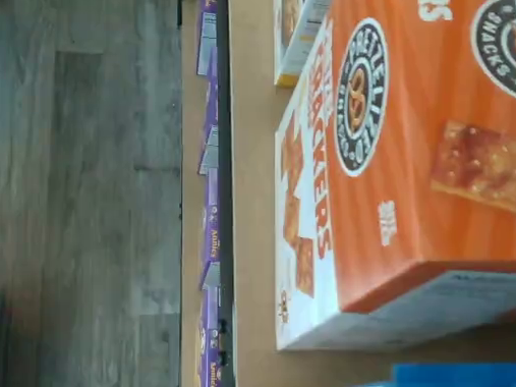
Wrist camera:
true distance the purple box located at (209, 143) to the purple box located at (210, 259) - 0.205 metres
